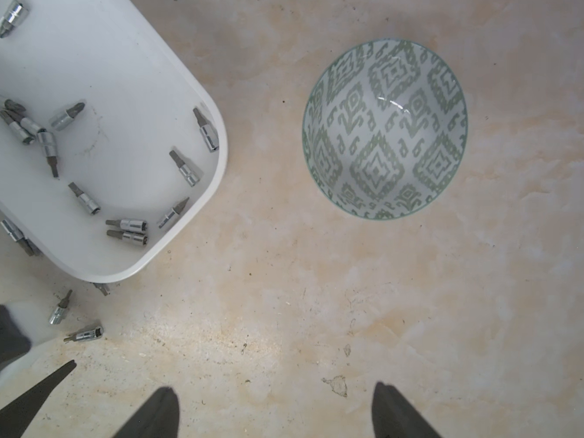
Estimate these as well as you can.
Question: Report the distance the patterned bowl at pixel (x=383, y=129) lies ahead of the fingertips along the gripper's heading.
Answer: 202 mm

Question: Give me the in-plane correction for aiming the gripper at the patterned bowl at pixel (x=383, y=129).
Answer: right: 92 mm; up: 42 mm

